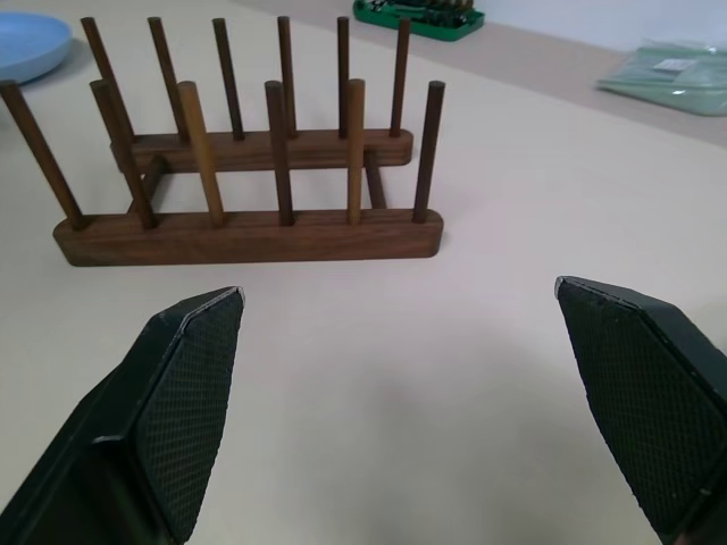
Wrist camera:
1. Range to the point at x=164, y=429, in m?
It's roughly 0.064 metres from the lens.
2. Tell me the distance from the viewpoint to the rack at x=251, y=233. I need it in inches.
Close to 9.3 inches.
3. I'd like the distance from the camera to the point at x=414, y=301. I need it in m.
It's about 0.223 metres away.
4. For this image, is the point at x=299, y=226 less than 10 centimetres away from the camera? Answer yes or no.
no
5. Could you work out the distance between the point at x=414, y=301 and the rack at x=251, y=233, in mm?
Estimated: 92 millimetres.
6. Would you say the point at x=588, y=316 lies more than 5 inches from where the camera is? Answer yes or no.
no
